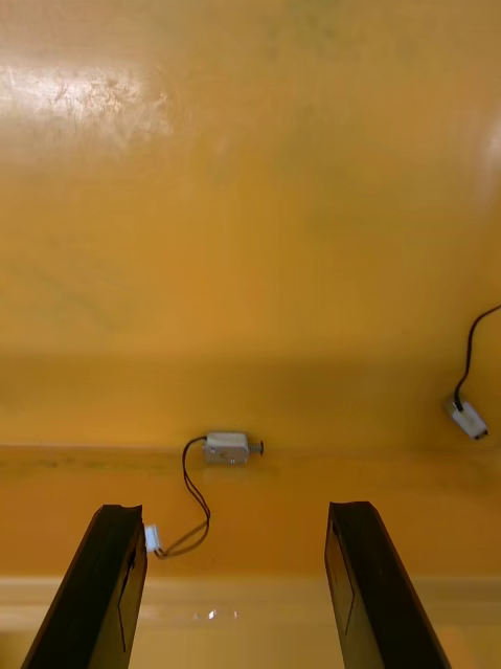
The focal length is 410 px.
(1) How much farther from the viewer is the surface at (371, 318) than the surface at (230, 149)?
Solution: Roughly 0.032 m.
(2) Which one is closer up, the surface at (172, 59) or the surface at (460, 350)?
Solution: The surface at (172, 59) is the nearer one.
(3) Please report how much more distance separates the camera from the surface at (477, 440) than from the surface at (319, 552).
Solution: About 0.048 m.
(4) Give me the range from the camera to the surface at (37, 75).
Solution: Somewhere near 0.139 m.
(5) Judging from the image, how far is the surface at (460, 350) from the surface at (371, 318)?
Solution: roughly 0.048 m
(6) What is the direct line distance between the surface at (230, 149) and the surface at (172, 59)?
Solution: About 0.036 m, straight-line.
